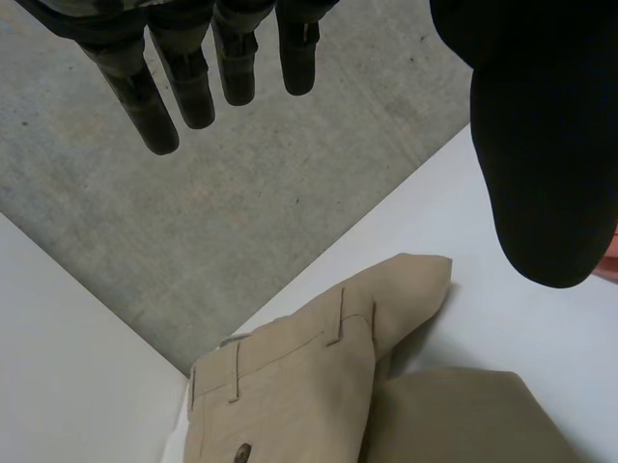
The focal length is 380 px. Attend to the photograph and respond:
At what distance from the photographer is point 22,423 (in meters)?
0.374

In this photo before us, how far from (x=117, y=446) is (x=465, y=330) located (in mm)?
414

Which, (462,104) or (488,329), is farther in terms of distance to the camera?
(462,104)

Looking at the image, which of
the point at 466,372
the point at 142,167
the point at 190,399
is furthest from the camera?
the point at 142,167

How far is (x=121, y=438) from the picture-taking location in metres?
0.451

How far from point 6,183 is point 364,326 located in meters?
0.619

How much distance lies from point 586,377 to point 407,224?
1.064 feet

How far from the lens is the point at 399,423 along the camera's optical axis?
0.196 metres

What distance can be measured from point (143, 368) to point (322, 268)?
32.0cm

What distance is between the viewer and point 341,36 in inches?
24.47

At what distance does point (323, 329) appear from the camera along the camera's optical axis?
285 millimetres

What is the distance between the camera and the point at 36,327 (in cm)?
48.0

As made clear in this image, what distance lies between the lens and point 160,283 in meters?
0.647

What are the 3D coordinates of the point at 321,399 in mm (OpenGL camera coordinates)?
(6, -97, -221)

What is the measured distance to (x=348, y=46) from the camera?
626mm

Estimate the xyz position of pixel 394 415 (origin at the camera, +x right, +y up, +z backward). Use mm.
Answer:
(45, -97, -202)

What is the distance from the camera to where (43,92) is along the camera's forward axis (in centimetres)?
56.9

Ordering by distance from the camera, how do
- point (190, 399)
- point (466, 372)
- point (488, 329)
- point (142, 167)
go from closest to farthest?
point (466, 372) → point (488, 329) → point (190, 399) → point (142, 167)

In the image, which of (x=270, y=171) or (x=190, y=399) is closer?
(x=190, y=399)

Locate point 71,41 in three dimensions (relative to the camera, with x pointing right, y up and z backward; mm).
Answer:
(-357, 290, -563)

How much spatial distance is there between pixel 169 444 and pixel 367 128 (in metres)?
0.564

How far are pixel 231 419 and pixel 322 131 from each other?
477 millimetres

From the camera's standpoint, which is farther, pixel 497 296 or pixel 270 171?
pixel 270 171
